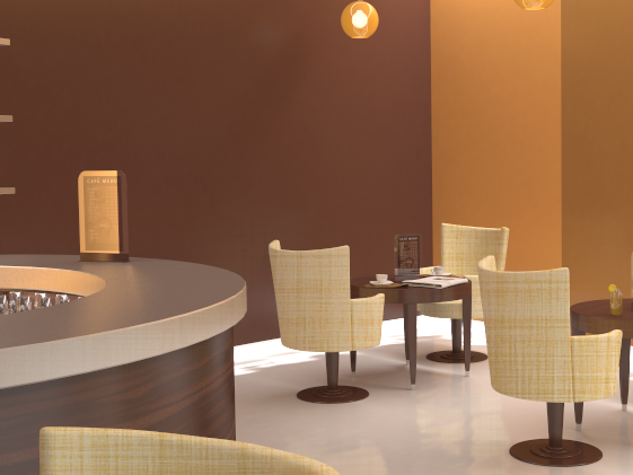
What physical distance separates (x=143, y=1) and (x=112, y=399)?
4.82 meters

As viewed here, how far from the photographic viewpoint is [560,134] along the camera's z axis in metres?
7.92

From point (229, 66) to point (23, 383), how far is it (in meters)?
5.42

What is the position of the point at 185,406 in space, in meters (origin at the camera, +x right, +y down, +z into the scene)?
(-0.40, 0.52, 3.12)

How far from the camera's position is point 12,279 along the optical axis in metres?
4.48

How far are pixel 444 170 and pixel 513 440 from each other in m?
3.97

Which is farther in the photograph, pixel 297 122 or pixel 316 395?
pixel 297 122

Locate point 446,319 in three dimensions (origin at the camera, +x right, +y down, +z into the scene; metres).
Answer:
(1.21, 0.77, 9.29)

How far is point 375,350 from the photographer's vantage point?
8.09 meters

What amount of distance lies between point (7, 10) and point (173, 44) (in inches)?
55.1

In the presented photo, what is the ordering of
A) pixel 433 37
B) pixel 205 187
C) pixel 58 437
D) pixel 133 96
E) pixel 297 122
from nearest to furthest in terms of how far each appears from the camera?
pixel 58 437, pixel 133 96, pixel 205 187, pixel 297 122, pixel 433 37

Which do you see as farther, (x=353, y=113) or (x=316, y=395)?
(x=353, y=113)

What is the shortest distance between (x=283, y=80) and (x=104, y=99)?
1718 mm

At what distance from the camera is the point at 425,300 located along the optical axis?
21.7 ft

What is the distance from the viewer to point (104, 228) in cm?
461

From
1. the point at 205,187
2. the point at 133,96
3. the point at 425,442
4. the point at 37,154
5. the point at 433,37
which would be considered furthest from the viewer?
the point at 433,37

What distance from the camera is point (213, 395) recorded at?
332cm

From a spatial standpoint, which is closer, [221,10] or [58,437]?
[58,437]

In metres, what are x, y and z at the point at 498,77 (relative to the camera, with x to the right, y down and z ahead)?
(1.54, -1.36, 8.42)

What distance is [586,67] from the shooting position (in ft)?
25.2

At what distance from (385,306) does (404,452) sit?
3662 millimetres

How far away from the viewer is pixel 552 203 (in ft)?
26.4

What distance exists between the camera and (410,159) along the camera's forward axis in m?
8.99
